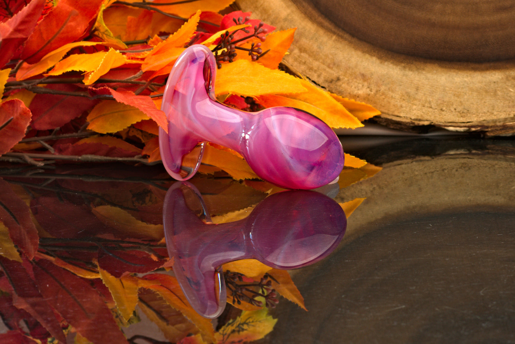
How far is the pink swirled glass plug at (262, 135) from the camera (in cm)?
87.0
